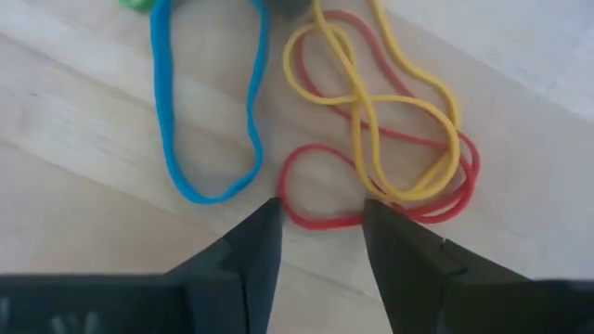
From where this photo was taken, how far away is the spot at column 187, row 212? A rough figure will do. 3 in
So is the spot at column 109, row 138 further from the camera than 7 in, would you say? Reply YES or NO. NO
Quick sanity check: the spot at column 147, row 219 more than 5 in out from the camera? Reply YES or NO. NO
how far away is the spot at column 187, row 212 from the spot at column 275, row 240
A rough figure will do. 1 in
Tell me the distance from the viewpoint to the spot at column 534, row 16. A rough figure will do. 3 in
